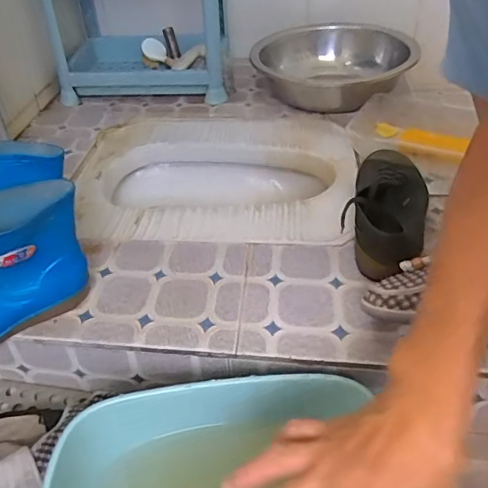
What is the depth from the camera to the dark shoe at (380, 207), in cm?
66.6
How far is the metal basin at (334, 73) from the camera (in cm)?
102.5
